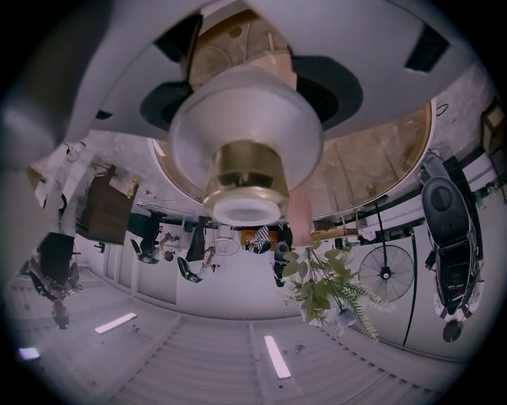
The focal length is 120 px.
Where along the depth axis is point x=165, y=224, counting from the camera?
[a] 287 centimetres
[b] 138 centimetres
a
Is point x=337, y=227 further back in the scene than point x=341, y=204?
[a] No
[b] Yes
b
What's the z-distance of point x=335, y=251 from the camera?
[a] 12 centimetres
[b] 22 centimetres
b
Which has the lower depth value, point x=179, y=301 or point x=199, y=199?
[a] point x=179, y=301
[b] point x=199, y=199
b
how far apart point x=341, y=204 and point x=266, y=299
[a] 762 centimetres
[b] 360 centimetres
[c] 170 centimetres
b
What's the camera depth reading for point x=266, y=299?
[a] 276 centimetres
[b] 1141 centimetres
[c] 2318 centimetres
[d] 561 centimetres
a
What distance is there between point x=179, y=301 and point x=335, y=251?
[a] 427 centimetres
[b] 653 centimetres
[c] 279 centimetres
a
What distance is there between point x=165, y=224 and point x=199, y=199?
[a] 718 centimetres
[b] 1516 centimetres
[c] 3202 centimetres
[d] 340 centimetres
d
